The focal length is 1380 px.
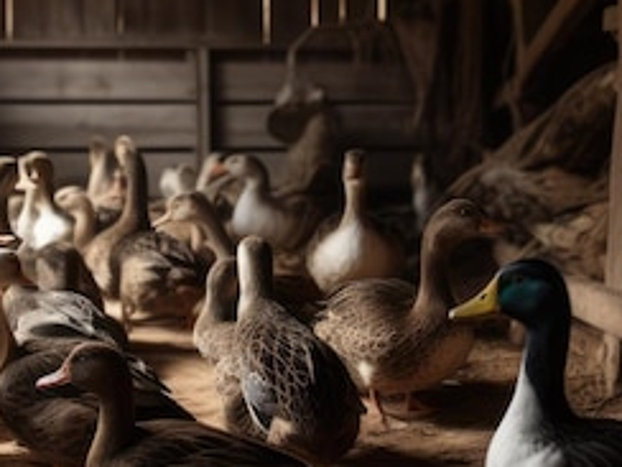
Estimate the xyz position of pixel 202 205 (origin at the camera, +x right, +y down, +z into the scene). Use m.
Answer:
(-0.77, -0.20, 9.87)

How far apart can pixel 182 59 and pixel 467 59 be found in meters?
2.89

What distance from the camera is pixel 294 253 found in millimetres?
11888

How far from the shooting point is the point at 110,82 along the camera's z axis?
13.7 metres

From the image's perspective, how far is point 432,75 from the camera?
13357mm

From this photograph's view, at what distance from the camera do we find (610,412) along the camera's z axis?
6.84m

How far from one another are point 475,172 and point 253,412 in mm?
4924

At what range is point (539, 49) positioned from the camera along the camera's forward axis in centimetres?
1041

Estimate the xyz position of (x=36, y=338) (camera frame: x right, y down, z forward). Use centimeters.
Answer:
(-129, 49, 651)

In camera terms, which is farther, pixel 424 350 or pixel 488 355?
pixel 488 355

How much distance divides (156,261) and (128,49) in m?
5.18

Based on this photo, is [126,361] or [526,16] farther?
[526,16]

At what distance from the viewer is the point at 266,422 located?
19.7 feet

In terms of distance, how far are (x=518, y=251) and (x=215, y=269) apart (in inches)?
95.2

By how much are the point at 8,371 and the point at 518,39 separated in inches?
261

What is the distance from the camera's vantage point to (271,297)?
7.36m

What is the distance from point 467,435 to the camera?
22.0 ft

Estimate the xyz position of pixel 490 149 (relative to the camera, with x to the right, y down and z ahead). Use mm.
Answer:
(1705, -801, 13090)

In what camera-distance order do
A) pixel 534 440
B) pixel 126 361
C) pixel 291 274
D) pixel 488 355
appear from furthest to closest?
pixel 291 274 → pixel 488 355 → pixel 126 361 → pixel 534 440

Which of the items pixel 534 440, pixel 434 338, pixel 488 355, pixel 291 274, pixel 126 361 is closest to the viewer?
pixel 534 440

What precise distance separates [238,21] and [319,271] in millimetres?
5169

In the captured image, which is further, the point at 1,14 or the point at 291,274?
the point at 1,14

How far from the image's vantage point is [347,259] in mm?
9011
